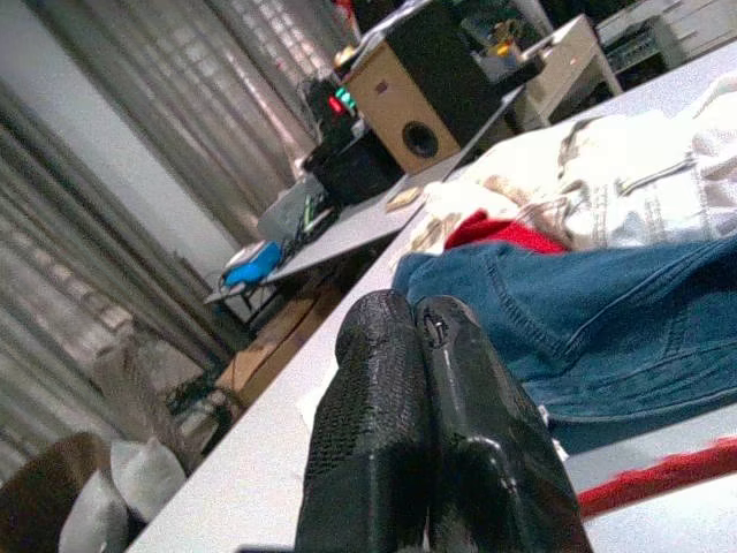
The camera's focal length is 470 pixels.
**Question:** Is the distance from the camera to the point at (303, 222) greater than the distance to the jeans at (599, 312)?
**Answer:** Yes.

